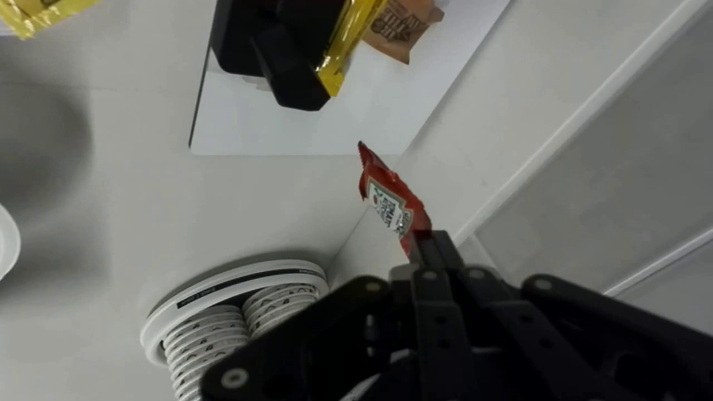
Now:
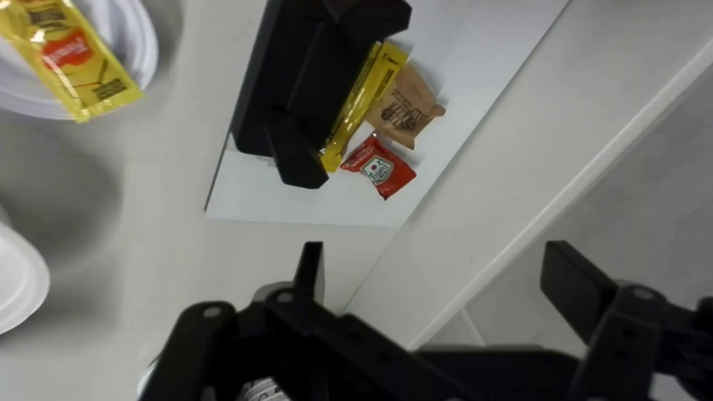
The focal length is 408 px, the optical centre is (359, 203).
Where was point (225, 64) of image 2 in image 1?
out of view
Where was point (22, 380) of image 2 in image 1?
[14, 342]
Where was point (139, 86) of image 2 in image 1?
out of view
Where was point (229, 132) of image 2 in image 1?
[210, 48]
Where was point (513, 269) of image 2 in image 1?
[529, 189]
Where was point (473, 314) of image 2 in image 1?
[482, 239]
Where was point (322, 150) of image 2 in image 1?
[319, 66]
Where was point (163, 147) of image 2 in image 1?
[132, 70]
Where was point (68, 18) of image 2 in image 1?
out of view
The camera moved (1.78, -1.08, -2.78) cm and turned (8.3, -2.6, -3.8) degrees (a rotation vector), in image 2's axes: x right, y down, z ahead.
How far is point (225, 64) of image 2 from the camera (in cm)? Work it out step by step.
Match in image 1: out of view, so can't triangulate
Depth ≈ 24.2 cm
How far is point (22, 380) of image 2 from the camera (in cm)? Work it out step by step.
Match in image 1: (14, 342)
Lens distortion: small
With the camera's turn undone = (14, 342) rotated by (-8.3, 2.6, 3.8) degrees = (16, 381)
Disparity in x = 16 − 22 = -6 px, too small to triangulate
Depth ≈ 39.9 cm
